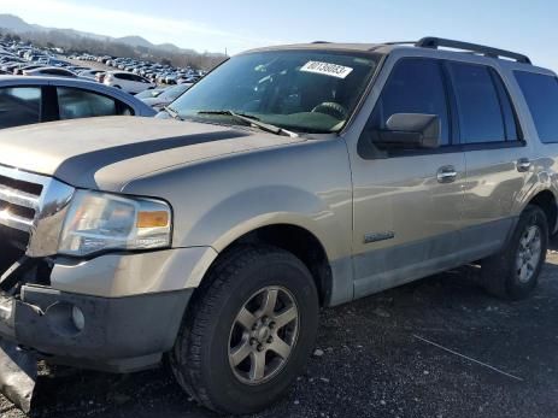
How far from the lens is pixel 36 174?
2.75 meters

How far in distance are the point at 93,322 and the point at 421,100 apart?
270 cm

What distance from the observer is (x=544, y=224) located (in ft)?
18.8

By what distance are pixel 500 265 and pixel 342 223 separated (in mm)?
2527

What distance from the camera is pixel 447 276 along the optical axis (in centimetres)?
621

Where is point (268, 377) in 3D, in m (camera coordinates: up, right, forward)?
(-0.90, -0.06, 3.18)

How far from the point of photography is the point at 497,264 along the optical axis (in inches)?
213

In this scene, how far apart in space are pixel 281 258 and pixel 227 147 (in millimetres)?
639

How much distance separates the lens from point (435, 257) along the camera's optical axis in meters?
4.35

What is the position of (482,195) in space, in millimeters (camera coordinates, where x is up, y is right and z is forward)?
(99, 1547, 4674)

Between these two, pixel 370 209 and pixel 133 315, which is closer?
pixel 133 315

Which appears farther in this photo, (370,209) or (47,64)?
(47,64)

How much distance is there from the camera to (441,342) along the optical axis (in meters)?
4.54

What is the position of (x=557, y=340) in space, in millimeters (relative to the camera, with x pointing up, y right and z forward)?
(-1047, 2210, 4871)

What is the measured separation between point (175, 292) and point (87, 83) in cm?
419

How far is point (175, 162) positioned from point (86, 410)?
1.42m

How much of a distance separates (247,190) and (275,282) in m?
0.51

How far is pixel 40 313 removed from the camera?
2545 millimetres

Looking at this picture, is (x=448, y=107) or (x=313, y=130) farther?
(x=448, y=107)

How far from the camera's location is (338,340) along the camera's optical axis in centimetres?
435

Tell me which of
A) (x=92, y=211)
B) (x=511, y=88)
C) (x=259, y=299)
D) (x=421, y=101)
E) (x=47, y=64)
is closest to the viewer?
(x=92, y=211)

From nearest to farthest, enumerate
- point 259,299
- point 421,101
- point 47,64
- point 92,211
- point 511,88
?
point 92,211
point 259,299
point 421,101
point 511,88
point 47,64

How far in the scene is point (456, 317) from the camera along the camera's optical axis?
202 inches
